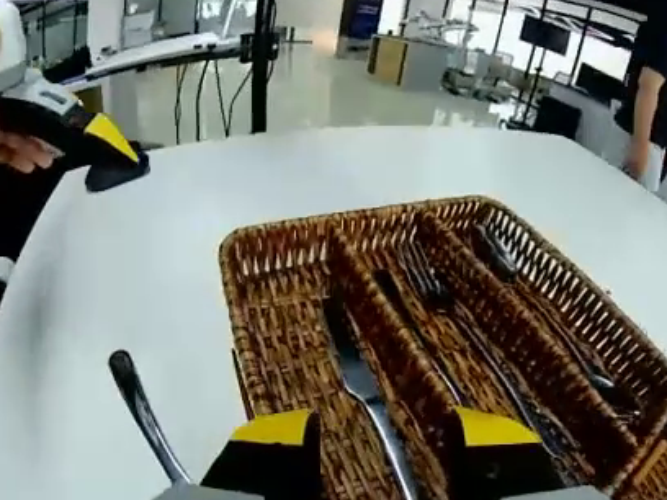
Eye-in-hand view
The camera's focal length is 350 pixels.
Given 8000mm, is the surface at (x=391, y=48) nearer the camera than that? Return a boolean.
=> True
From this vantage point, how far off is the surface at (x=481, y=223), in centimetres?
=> 31.3cm.
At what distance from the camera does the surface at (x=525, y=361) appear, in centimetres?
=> 19.8cm.
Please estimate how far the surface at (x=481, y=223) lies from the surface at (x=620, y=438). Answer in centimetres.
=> 23.5cm.
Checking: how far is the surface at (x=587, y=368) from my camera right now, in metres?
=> 0.202m.
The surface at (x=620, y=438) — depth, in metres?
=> 0.121m.
